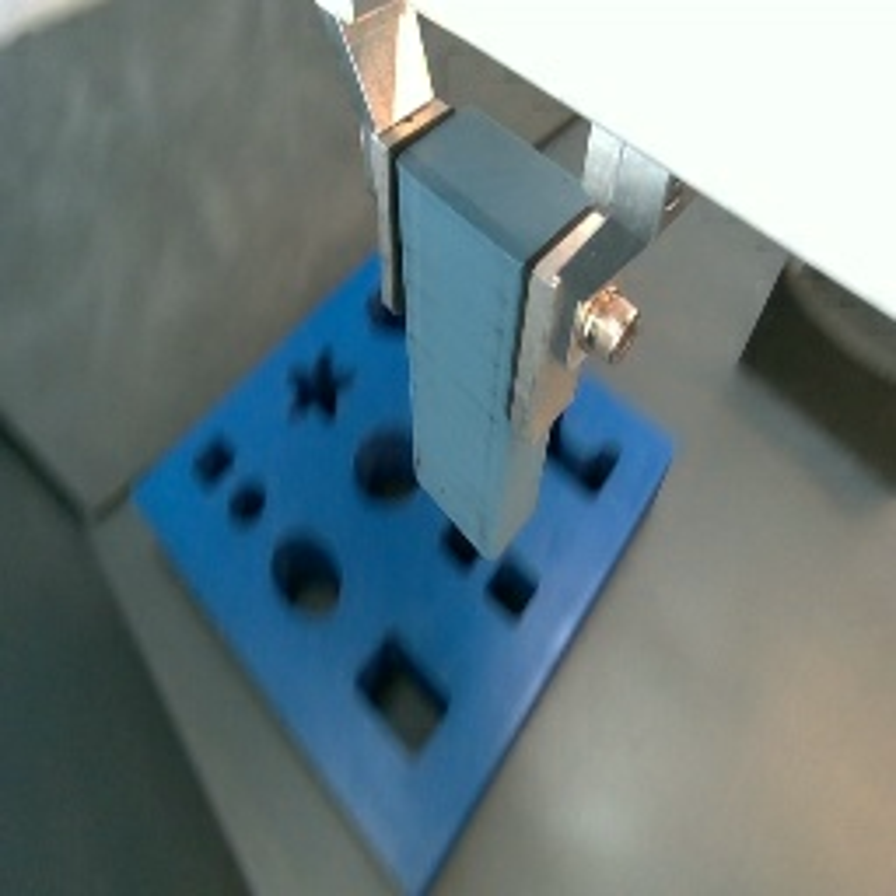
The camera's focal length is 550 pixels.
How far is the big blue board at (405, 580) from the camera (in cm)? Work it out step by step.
True span ≈ 23.4 cm
Opposite edges: (175, 448), (554, 667)
Apparent span = √((554 - 175)² + (667 - 448)²) = 438 px
Depth = focal length · true span / apparent span = 550 · 23.4 / 438 = 29.4 cm
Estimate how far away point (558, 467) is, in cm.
33.0
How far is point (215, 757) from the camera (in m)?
0.295
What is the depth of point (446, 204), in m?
0.120
